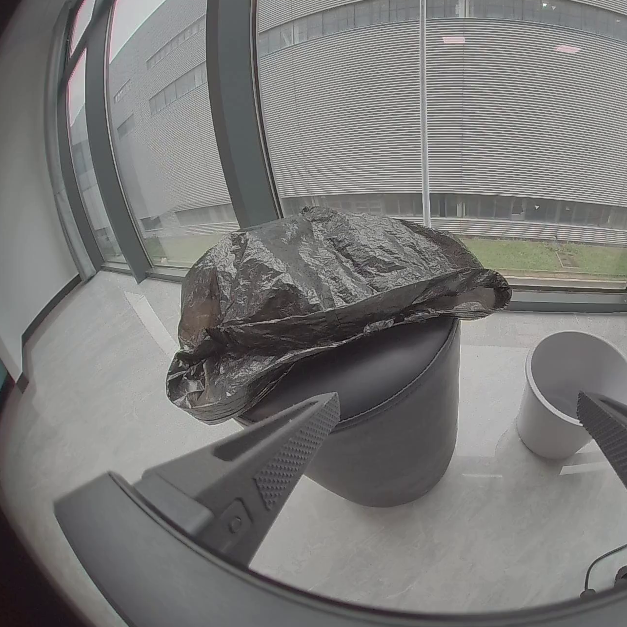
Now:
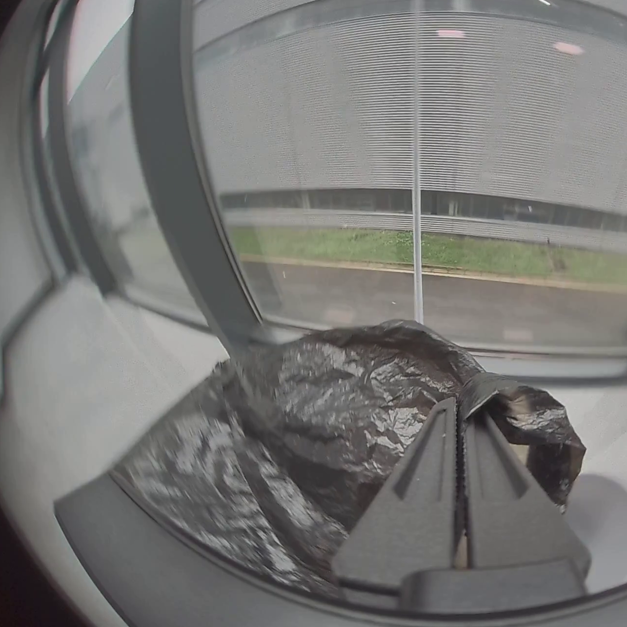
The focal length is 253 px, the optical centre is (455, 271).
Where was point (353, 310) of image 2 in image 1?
hidden
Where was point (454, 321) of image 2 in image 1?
hidden
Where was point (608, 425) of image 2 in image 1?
hidden
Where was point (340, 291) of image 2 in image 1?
hidden
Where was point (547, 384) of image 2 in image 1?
[544, 309]
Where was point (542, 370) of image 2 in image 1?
[539, 297]
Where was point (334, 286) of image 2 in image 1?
hidden
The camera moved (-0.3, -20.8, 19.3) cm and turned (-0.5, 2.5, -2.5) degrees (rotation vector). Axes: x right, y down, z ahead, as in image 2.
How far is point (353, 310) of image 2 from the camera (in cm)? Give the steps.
In image 1: hidden, so can't triangulate
Depth ≈ 72.0 cm
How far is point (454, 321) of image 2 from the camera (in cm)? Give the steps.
In image 1: hidden, so can't triangulate
Depth ≈ 71.8 cm
